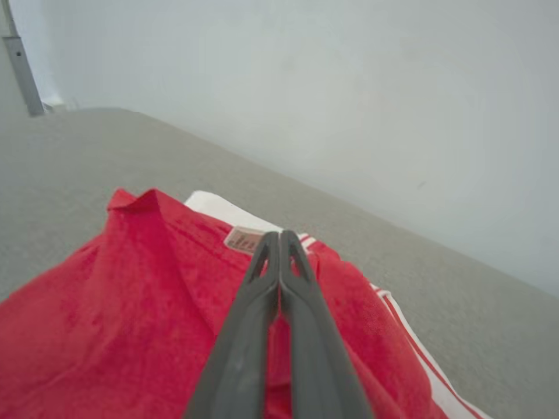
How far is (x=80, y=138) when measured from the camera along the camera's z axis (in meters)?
0.400

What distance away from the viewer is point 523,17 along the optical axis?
0.332 m

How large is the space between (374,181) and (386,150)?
5.9 cm

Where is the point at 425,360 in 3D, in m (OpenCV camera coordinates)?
(0.098, 0.101, 0.178)

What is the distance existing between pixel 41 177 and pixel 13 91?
0.865 metres

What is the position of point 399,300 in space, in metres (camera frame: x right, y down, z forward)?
(0.096, 0.073, 0.220)

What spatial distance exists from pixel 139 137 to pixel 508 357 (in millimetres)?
481

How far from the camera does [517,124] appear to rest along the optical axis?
0.371 metres

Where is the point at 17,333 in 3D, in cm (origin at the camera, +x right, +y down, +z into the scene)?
(-15.1, 7.1, 15.7)

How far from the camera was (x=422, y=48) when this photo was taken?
402 millimetres

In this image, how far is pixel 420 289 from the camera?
233 mm

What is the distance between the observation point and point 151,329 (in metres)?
0.171

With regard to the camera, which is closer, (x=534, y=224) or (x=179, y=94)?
(x=534, y=224)

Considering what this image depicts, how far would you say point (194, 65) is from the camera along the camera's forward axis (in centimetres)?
63.6

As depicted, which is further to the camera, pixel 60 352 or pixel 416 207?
pixel 416 207

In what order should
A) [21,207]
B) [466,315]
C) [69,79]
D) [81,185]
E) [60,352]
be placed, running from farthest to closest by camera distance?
[69,79]
[81,185]
[21,207]
[466,315]
[60,352]

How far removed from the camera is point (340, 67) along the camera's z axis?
0.474 meters

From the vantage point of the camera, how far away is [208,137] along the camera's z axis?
2.285 feet

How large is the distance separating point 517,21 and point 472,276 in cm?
31.7

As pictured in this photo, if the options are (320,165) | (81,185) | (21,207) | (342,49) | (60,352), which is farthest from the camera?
(320,165)

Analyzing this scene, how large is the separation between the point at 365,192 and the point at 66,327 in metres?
0.475

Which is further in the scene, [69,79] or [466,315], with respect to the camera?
[69,79]

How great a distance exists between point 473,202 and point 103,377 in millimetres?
503
